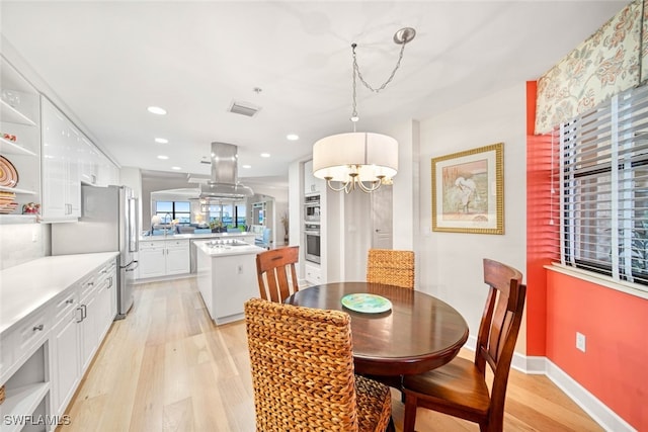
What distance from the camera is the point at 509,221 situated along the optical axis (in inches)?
85.1

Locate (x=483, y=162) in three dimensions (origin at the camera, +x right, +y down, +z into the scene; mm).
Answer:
(1524, -513, 2330)

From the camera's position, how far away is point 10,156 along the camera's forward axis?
77.0 inches

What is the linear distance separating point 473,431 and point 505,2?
252cm

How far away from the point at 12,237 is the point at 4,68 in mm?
1455

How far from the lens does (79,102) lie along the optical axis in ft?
7.76

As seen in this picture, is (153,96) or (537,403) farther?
(153,96)

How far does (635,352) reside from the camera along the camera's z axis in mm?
1447

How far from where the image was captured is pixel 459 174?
8.26 feet

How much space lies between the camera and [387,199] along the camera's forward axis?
14.4ft

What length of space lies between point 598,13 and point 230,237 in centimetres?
611

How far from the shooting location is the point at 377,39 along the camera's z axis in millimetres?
1549

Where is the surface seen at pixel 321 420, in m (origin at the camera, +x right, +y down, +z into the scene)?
(-0.01, 0.69, 0.83)

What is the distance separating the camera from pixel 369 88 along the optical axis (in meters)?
2.12

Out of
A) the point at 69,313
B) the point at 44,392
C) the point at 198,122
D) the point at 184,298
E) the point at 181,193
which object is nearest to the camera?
the point at 44,392

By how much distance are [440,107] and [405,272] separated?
1754 millimetres

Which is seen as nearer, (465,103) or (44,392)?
(44,392)

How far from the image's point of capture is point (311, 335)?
2.49ft

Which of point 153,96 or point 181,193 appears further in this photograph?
point 181,193

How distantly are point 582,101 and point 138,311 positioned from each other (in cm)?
522

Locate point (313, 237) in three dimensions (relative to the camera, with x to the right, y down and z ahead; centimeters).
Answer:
(-20, 39, 451)

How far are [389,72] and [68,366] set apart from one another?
10.3 feet

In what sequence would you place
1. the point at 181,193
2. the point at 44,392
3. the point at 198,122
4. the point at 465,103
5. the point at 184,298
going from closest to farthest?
the point at 44,392 < the point at 465,103 < the point at 198,122 < the point at 184,298 < the point at 181,193
